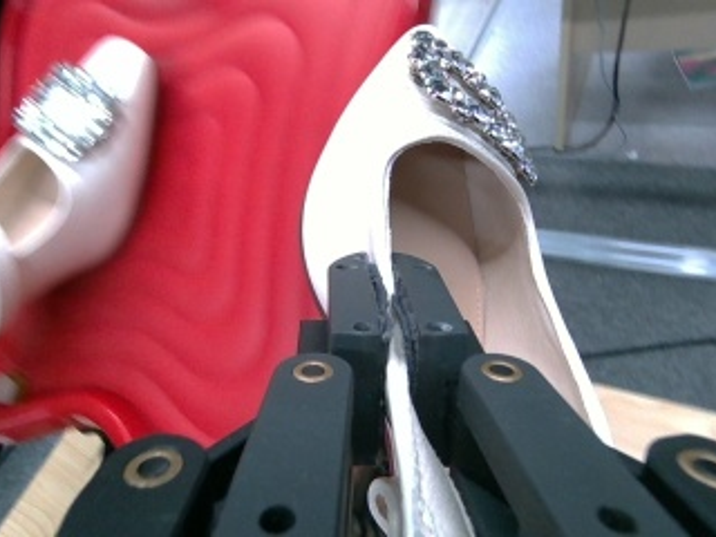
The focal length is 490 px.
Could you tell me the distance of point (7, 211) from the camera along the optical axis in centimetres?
25.6

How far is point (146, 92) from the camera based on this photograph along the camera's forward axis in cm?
23.3

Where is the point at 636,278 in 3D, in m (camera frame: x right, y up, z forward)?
(0.705, -0.025, 1.256)

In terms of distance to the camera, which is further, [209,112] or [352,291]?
[209,112]

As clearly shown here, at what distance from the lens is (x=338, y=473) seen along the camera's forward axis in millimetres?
54

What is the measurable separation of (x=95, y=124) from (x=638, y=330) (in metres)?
1.258

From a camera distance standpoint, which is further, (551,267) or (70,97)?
(551,267)

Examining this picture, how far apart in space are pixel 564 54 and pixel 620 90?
1.422ft

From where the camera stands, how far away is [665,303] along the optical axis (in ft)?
3.934

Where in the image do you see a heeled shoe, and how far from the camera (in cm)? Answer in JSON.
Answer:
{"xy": [448, 213], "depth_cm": 17.5}

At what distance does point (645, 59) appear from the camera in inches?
68.18

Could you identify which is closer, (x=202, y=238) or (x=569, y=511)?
(x=569, y=511)

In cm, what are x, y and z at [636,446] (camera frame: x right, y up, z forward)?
(25.3, -16.2, 45.0)

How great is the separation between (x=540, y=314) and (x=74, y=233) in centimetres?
20.6

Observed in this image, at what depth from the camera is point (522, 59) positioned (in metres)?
1.913

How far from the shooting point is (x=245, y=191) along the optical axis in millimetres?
230

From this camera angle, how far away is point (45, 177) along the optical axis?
25.7 cm

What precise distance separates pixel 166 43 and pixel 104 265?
0.125 metres
